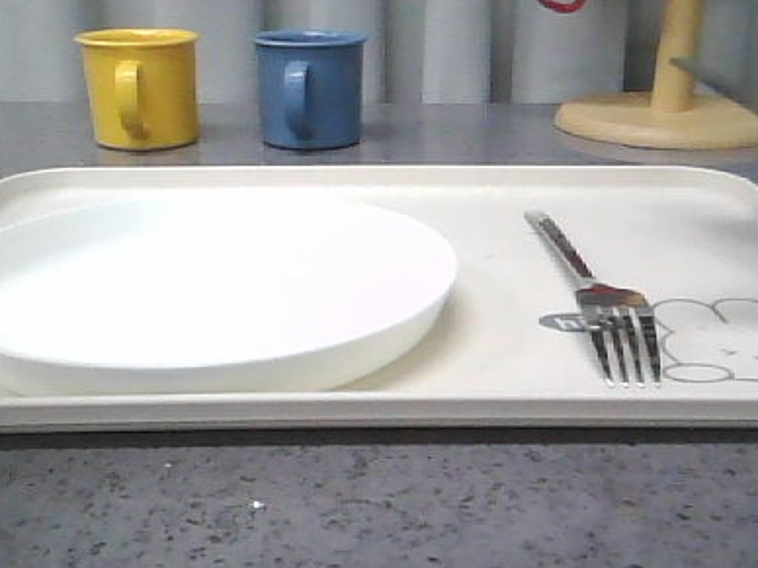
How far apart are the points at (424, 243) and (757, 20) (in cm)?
56.2
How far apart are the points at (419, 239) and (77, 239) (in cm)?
14.3
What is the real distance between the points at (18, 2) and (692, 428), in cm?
66.6
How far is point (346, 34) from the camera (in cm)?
75.4
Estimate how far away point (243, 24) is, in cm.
76.4
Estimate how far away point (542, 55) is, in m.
0.772
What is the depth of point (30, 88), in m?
0.772
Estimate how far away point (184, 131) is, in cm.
61.7
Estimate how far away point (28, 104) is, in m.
0.777
